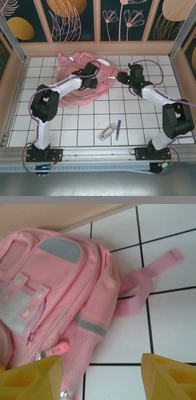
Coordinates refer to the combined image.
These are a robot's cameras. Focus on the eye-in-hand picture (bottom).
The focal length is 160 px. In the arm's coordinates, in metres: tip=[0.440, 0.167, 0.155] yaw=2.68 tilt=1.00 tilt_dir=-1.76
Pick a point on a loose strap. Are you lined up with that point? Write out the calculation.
Loose strap: pixel (142, 281)
Going straight down, the gripper lands at: (143, 375)
Gap right in the image ≈ 0.019 m
Gap up in the image ≈ 0.130 m
Image right, in the arm's axes = (cos(yaw), sin(yaw)) = (cos(2.68), sin(2.68)) = (-0.895, 0.445)
Image up, in the arm's axes = (-sin(yaw), cos(yaw)) = (-0.445, -0.895)
Move = gap right × image right + gap up × image up = 0.019 × (-0.895, 0.445) + 0.130 × (-0.445, -0.895) = (-0.075, -0.108) m
New position = tip + move = (0.440, 0.167) + (-0.075, -0.108) = (0.365, 0.059) m
Length of the move = √((-0.075)² + (-0.108)²) = 0.131 m
Lined up (within 0.02 m)? 0.131 ≥ 0.02, so no
